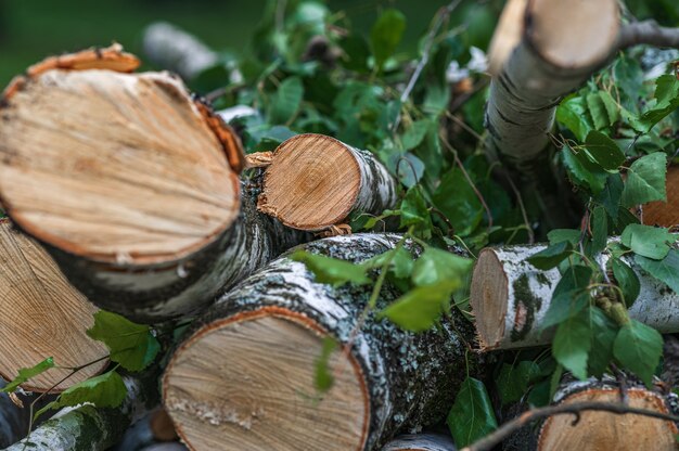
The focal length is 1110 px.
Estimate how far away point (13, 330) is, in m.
1.26
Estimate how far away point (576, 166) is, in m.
1.22
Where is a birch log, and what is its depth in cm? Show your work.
Pixel: (323, 183)
Endpoints: (264, 183), (395, 182)
Span in pixels = sqrt((395 - 264)^2 + (183 - 182)^2) = 131 px
True span ≈ 15.0 cm
Distance = focal length * true span / span in pixels = 1110 * 15.0 / 131 = 127.1 cm
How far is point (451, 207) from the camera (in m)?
1.43
